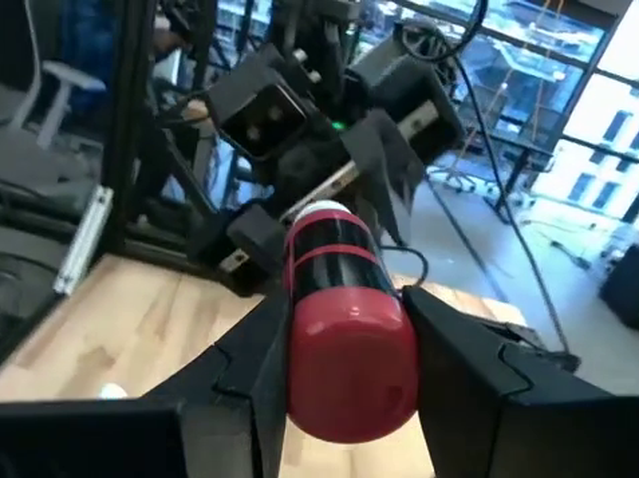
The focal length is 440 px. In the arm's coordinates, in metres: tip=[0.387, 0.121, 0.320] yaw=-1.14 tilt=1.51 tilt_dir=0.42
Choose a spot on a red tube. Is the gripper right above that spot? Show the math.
Red tube: pixel (343, 322)
Spot straight below the gripper: (356, 311)
Offset right in the picture ≈ -0.007 m
Offset up in the picture ≈ -0.020 m
Picture right, in the arm's axes = (cos(yaw), sin(yaw)) = (cos(-1.14), sin(-1.14)) = (0.418, -0.909)
Picture up, in the arm's axes = (-sin(yaw), cos(yaw)) = (0.909, 0.418)
Move = offset right · picture right + offset up · picture up = -0.007 · (0.418, -0.909) + (-0.020) · (0.909, 0.418) = (-0.021, -0.002) m
Goal = tip + move = (0.387, 0.121) + (-0.021, -0.002) = (0.366, 0.119) m
Distance to move = √((-0.021)² + (-0.002)²) = 0.021 m
Lined up (within 0.02 m)? 0.021 ≥ 0.02, so no
